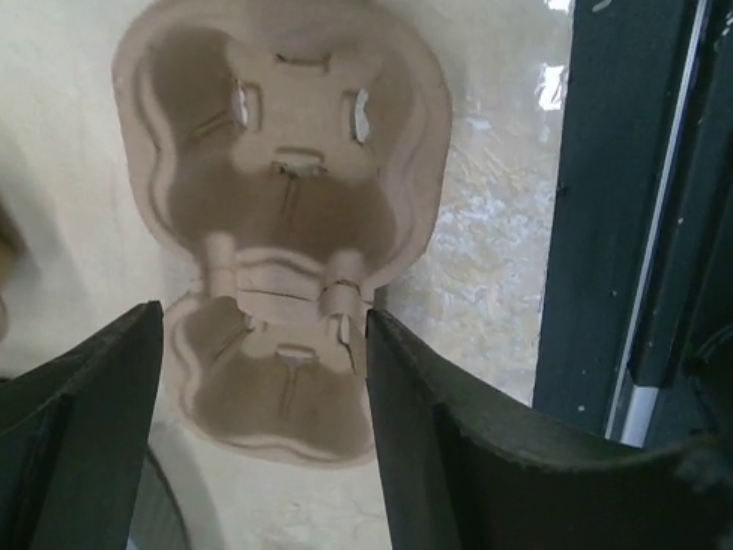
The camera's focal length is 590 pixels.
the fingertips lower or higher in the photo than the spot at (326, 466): Higher.
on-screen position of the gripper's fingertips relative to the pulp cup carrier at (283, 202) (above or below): Below.
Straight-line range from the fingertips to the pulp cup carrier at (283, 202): 8.7 centimetres.
